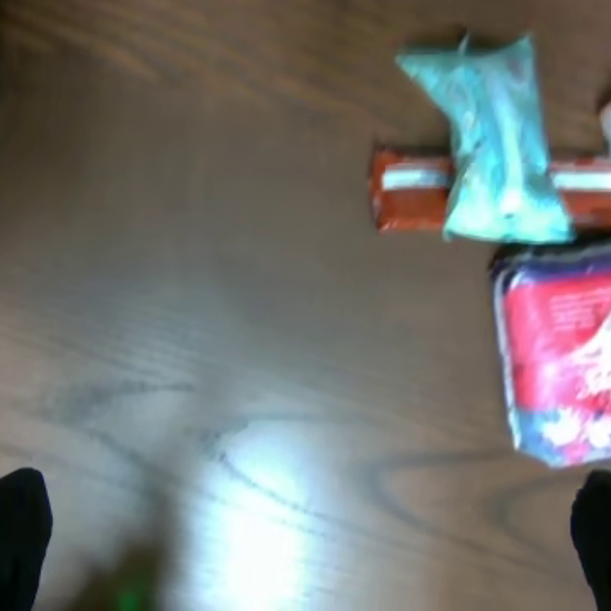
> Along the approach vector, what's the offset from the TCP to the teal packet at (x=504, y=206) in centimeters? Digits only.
21.3
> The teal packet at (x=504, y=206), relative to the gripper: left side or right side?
right
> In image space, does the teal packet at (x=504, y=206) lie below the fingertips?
no
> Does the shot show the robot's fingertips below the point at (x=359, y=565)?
no
